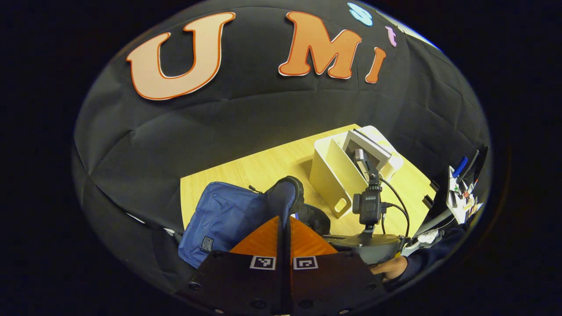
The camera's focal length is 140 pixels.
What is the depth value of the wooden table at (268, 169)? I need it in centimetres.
59.2

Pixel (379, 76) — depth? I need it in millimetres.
521

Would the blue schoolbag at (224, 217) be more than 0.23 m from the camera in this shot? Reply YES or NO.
YES

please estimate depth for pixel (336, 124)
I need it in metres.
0.759

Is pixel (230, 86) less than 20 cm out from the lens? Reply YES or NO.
NO

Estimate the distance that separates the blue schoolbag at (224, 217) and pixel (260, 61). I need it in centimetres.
50.5

